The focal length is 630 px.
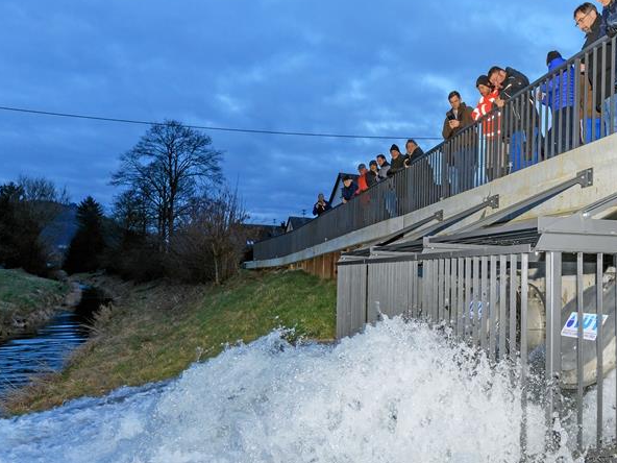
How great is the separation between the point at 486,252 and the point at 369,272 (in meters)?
3.83

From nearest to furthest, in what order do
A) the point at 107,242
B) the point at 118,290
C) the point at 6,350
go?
the point at 6,350
the point at 118,290
the point at 107,242

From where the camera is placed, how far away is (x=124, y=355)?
15.0m

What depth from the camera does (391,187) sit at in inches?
660

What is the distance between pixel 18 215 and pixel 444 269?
193ft

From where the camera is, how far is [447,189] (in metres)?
12.6

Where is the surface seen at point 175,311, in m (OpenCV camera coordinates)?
(-4.93, 3.09, 24.94)

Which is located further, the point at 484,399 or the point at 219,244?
the point at 219,244

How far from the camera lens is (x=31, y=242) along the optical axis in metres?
59.8

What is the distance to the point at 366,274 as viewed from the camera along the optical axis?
8.84 meters

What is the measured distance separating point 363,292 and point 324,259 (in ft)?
40.6

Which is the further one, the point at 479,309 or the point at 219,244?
the point at 219,244

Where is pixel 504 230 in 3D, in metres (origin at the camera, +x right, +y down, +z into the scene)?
(1.62, -0.01, 5.03)

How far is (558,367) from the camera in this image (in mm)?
3624

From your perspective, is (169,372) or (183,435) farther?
(169,372)

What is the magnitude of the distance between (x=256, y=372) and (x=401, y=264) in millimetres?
2365

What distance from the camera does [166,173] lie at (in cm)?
5370

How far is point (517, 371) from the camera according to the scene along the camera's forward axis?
4079 millimetres

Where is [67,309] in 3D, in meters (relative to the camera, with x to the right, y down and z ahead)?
(-13.40, 4.52, 38.07)

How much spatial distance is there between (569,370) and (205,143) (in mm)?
51783

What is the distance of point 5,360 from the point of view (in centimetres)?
1818

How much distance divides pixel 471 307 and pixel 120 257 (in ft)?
170

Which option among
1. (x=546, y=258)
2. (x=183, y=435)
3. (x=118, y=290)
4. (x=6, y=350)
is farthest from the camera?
(x=118, y=290)
